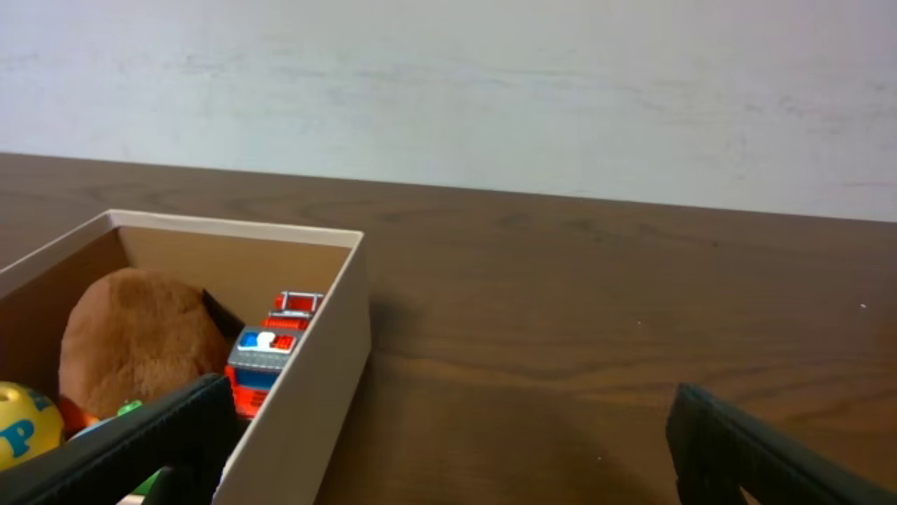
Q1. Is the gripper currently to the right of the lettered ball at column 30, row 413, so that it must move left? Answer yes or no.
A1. Yes.

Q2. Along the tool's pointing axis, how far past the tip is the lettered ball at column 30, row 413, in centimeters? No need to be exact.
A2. 8 cm.

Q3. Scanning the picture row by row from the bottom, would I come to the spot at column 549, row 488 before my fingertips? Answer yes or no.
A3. Yes.

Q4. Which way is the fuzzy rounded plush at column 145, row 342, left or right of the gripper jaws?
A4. Left.

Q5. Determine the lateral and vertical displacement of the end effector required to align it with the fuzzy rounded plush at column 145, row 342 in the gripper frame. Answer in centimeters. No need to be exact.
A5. 16 cm left and 8 cm down.

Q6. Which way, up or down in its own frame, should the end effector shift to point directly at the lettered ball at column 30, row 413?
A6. Down.

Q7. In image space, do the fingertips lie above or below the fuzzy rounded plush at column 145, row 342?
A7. Below.

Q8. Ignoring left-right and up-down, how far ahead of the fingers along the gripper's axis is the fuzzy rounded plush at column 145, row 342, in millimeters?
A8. 128 mm.

